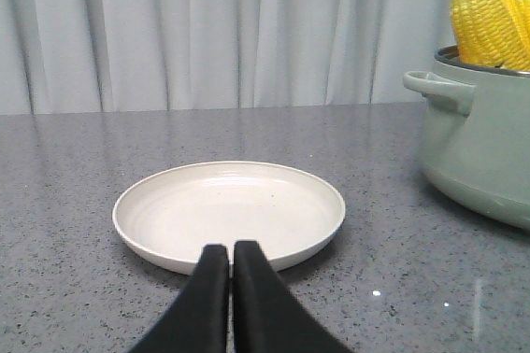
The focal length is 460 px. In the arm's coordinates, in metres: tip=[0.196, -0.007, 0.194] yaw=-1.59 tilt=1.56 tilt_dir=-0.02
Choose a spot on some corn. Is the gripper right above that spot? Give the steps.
Corn: at (487, 35)
Where the gripper would land: below the picture
Error right in the picture ≈ 0.219 m
Error up in the picture ≈ 0.290 m
Picture right, in the arm's axes = (cos(yaw), sin(yaw)) = (cos(-1.59), sin(-1.59)) = (-0.019, -1.000)
Picture up, in the arm's axes = (-sin(yaw), cos(yaw)) = (1.000, -0.019)
Move = error right × picture right + error up × picture up = 0.219 × (-0.019, -1.000) + 0.290 × (1.000, -0.019) = (0.286, -0.225) m
Goal = tip + move = (0.196, -0.007) + (0.286, -0.225) = (0.482, -0.232) m
Distance to move = √(0.286² + (-0.225)²) = 0.364 m
Lined up (within 0.02 m)? 0.364 ≥ 0.02, so no
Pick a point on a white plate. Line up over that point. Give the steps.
White plate: at (186, 208)
Where the gripper would land: below the picture
Error right in the picture ≈ -0.037 m
Error up in the picture ≈ 0.286 m
Picture right, in the arm's axes = (cos(yaw), sin(yaw)) = (cos(-1.59), sin(-1.59)) = (-0.019, -1.000)
Picture up, in the arm's axes = (-sin(yaw), cos(yaw)) = (1.000, -0.019)
Move = error right × picture right + error up × picture up = -0.037 × (-0.019, -1.000) + 0.286 × (1.000, -0.019) = (0.287, 0.032) m
Goal = tip + move = (0.196, -0.007) + (0.287, 0.032) = (0.483, 0.025) m
Distance to move = √(0.287² + 0.032²) = 0.289 m
Lined up already (within 0.02 m)? 0.289 ≥ 0.02, so no
